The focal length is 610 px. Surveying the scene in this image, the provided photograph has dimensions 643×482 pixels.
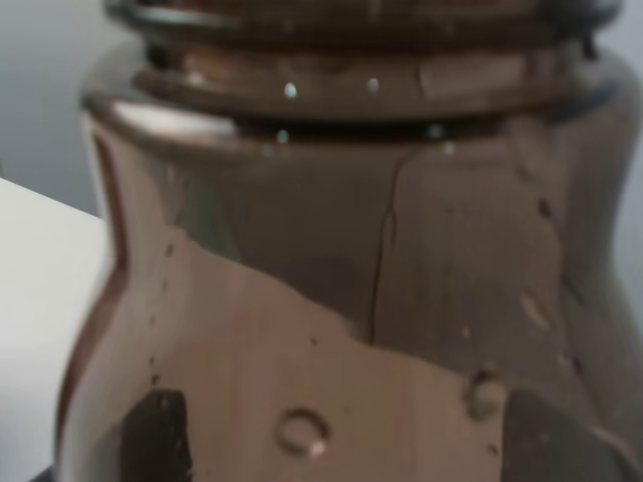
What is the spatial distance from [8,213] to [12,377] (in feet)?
0.40

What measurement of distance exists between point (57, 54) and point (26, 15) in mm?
35

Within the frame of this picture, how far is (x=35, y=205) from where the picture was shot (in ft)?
1.20

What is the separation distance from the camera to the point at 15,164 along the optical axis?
0.56m

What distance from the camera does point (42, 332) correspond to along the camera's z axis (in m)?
0.29

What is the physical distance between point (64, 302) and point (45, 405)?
6.2 cm

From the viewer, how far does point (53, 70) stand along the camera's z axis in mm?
475

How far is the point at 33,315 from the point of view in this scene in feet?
0.99

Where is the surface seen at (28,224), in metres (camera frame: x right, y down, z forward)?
(-0.168, -0.010, 0.352)

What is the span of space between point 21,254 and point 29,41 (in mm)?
218

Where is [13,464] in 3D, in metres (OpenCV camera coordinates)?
(-0.121, 0.087, 0.241)

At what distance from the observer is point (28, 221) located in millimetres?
354

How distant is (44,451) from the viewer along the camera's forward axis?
0.25 metres

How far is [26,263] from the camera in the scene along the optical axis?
329 mm

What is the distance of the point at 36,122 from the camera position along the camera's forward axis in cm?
51.4

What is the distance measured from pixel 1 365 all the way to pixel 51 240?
0.09 meters

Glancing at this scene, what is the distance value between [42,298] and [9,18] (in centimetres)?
26.9

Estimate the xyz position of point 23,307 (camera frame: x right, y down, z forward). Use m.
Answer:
(-0.148, 0.033, 0.305)
